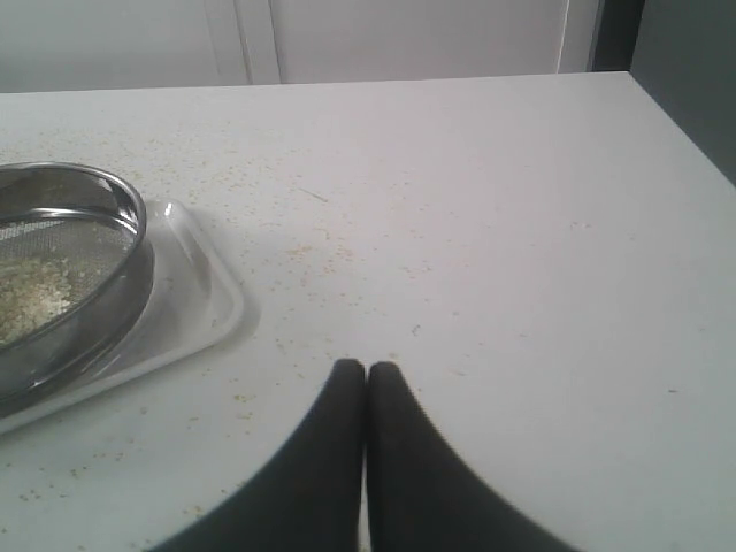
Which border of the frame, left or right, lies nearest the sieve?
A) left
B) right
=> A
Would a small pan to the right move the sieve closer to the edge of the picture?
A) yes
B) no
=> A
